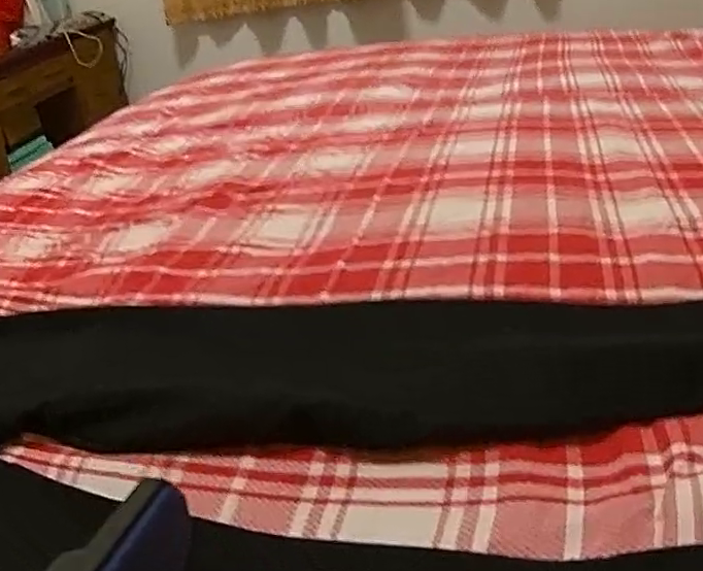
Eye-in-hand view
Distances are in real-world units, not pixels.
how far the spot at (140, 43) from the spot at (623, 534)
Roughly 279.1cm in a straight line.
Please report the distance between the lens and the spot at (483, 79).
The depth is 98.8cm.
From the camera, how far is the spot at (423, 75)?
The camera is 108.3cm from the spot at (423, 75).
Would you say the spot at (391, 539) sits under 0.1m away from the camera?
no
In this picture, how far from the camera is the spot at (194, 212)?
The camera is 65.9cm from the spot at (194, 212).
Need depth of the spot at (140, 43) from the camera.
The camera is 253.9cm from the spot at (140, 43).
